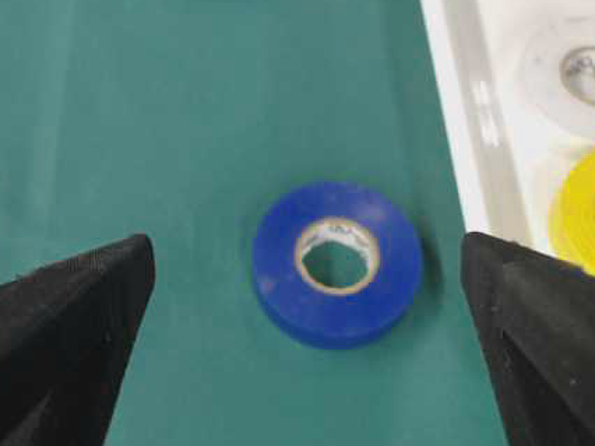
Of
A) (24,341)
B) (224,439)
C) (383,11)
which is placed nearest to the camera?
(24,341)

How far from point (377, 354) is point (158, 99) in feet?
0.535

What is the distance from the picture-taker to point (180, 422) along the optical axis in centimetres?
37.1

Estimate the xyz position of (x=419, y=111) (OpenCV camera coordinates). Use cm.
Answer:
(6.1, -5.5, 44.9)

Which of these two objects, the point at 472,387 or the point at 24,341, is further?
the point at 472,387

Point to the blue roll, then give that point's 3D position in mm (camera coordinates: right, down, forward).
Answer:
(338, 260), at (18, 17, 407)

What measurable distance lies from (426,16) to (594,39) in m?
0.091

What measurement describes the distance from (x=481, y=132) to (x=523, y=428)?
33.1 centimetres

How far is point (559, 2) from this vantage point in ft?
1.592

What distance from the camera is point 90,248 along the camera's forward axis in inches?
15.87

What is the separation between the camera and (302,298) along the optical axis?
381 mm

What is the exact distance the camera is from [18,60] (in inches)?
17.58

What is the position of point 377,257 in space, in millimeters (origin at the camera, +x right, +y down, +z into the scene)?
(35, 15, 392)

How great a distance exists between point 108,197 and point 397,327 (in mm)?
143

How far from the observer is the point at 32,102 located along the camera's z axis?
0.436 meters

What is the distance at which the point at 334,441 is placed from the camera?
37.1 cm

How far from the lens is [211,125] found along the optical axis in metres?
0.437

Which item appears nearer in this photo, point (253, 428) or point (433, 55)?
point (253, 428)
